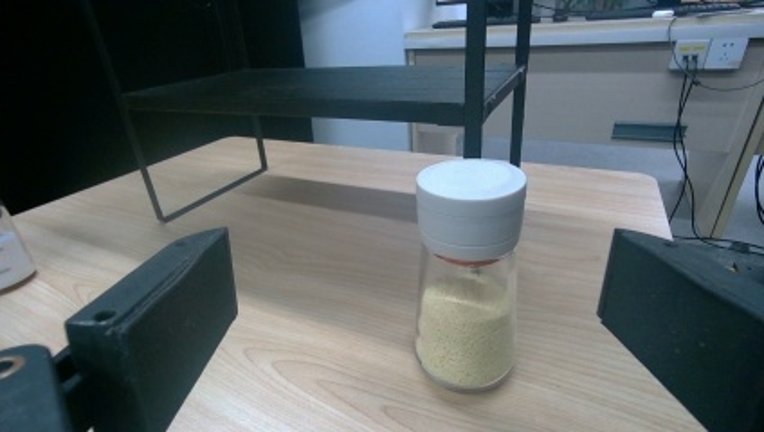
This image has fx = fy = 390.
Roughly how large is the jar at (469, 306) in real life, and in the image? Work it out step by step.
True span ≈ 15.1 cm
Edges: (468, 389), (471, 159)
Span in pixels = √((471 − 468)² + (389 − 159)²) = 230 px
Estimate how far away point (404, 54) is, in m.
1.707
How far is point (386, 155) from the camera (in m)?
0.764
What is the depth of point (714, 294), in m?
0.067
